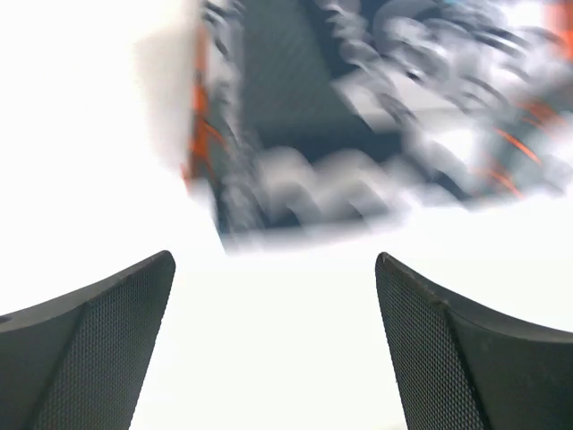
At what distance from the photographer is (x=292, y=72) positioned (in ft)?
0.620

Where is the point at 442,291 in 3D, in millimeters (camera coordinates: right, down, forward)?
(44, 21, 99)

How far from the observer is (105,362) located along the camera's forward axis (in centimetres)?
9.3

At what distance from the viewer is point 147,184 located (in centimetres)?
21.4

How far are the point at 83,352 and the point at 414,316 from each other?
0.288 feet

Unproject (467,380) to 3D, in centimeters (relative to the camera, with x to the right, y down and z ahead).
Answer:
(3.8, 3.4, 7.2)

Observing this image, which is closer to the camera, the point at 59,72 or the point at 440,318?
the point at 440,318

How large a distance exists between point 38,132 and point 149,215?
2.89 inches

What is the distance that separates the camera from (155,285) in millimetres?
127

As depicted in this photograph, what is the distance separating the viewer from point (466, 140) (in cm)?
20.0

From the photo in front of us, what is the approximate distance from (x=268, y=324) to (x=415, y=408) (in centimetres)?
20.6

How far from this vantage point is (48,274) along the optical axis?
22.4 cm

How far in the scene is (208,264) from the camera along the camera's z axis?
25.3 centimetres

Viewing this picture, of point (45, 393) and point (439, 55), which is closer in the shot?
point (45, 393)

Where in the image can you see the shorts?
[376,107]

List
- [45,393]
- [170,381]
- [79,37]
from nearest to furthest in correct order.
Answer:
[45,393] → [79,37] → [170,381]

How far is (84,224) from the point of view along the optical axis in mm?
215

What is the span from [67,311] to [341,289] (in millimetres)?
243
